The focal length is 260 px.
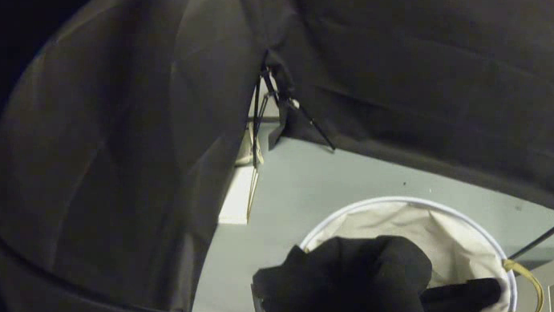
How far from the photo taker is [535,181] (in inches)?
27.45

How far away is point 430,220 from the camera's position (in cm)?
39.3

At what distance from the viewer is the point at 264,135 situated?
1296 millimetres

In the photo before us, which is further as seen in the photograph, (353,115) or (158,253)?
(353,115)

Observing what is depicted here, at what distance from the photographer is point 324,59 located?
35.78 inches

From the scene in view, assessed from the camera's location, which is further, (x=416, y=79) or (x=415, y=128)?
(x=415, y=128)

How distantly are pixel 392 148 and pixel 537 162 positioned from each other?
2.196 ft

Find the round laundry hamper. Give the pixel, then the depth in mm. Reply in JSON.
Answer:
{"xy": [450, 231], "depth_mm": 360}

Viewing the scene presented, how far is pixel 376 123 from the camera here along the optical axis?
3.326 feet

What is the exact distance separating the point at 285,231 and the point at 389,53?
85.4 centimetres

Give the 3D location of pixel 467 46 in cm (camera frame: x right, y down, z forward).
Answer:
(51.5, -43.2, 56.3)

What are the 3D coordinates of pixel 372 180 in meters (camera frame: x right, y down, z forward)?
(0.424, 0.122, 1.081)

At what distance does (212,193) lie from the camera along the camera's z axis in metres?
1.045

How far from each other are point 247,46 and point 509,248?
142.0 cm

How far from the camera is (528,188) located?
29.15 inches

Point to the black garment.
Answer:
(350, 279)

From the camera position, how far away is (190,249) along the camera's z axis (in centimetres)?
92.4

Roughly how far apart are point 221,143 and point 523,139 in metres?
1.177
